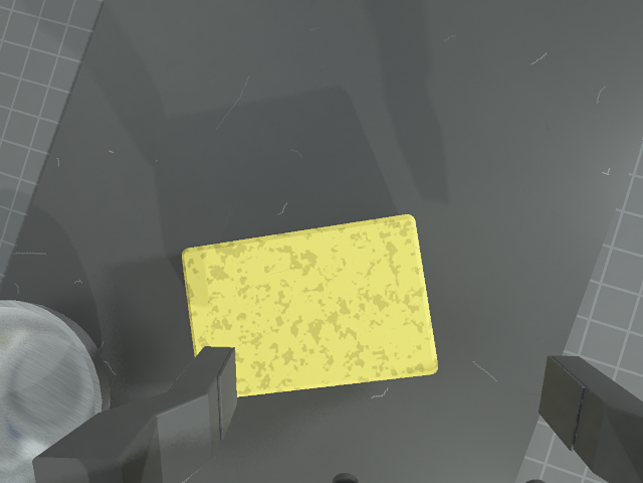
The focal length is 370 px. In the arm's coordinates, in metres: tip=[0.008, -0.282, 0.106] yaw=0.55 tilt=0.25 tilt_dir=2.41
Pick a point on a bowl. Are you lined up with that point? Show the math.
Bowl: pixel (43, 383)
Where the gripper would land: (384, 366)
Gap right in the picture ≈ -0.166 m
Gap up in the picture ≈ -0.026 m
Picture right, in the arm's axes = (cos(yaw), sin(yaw)) = (cos(0.55), sin(0.55)) = (0.853, 0.523)
Picture up, in the arm's axes = (-sin(yaw), cos(yaw)) = (-0.523, 0.853)
Move = gap right · picture right + gap up · picture up = -0.166 · (0.853, 0.523) + (-0.026) · (-0.523, 0.853) = (-0.128, -0.109) m
New position = tip + move = (0.008, -0.282) + (-0.128, -0.109) = (-0.120, -0.391) m
Distance to move = √((-0.128)² + (-0.109)²) = 0.168 m
Lined up (within 0.02 m)? 0.168 ≥ 0.02, so no
